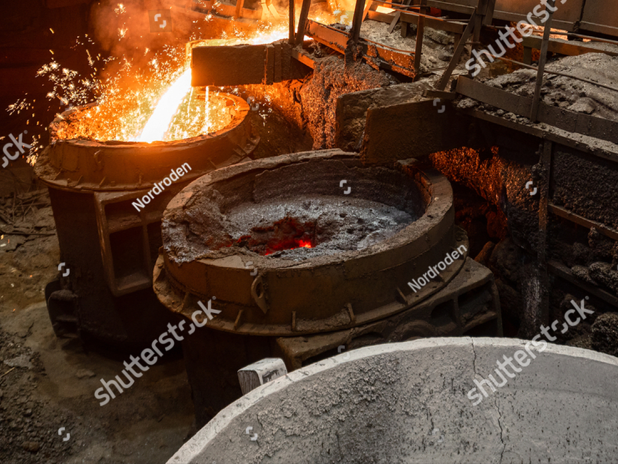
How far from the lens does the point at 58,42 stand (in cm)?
1174

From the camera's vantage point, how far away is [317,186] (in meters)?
5.63

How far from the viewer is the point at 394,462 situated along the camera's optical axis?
2.84 m

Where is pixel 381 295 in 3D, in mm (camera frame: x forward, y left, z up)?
(4103, -479, -416)

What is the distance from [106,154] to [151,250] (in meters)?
1.02

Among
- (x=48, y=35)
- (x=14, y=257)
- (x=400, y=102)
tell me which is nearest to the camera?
(x=400, y=102)

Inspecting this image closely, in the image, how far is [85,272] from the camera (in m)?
6.75

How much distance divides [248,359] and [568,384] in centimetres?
219

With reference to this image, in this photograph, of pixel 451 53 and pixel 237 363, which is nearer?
pixel 237 363

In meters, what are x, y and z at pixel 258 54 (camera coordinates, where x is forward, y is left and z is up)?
(6.74, 0.55, 1.92)

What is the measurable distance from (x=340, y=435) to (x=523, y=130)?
253 cm

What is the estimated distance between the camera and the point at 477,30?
471 cm

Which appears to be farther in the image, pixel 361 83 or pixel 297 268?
pixel 361 83

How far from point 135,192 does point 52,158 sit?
1138 millimetres

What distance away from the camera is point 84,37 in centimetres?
1194

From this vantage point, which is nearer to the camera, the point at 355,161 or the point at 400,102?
the point at 400,102

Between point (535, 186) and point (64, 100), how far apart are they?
1068cm

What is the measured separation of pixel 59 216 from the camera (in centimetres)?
658

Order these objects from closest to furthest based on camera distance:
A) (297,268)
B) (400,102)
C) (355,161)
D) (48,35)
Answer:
(297,268)
(400,102)
(355,161)
(48,35)

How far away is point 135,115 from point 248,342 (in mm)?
4871

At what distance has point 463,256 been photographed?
4.57 meters

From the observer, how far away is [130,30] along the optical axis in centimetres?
1183

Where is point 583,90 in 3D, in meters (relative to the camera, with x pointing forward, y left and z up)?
(4.03, -1.82, 0.94)
